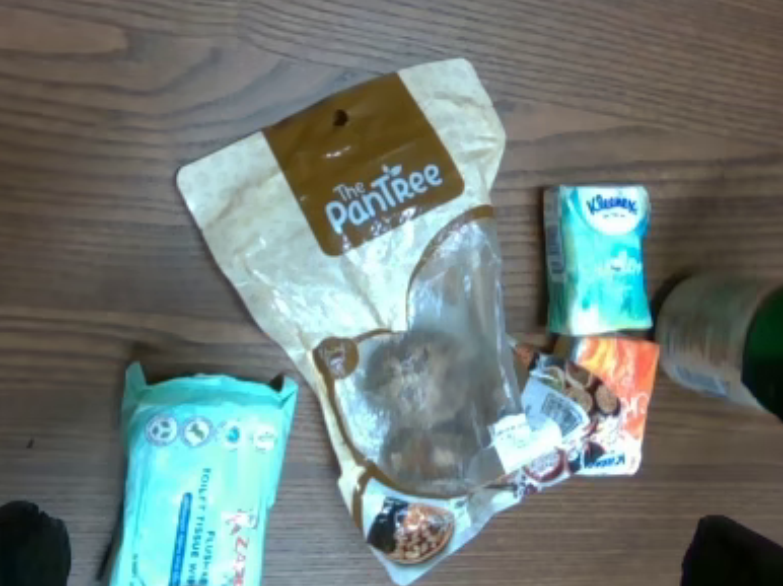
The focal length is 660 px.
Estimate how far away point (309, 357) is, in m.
0.32
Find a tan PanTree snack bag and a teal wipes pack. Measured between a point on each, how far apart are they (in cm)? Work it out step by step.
Tan PanTree snack bag: at (337, 203), depth ~ 28.5 cm
Teal wipes pack: at (207, 422), depth ~ 29.3 cm
Gap in the image plane ~ 11.2 cm
Depth gap = 29.3 - 28.5 = 0.8 cm
Straight-line distance = sqrt(gap in the image plane**2 + depth gap**2) = sqrt(11.2**2 + 0.8**2) = 11.2 cm
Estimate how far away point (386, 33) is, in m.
0.31
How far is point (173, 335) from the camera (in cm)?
30.4
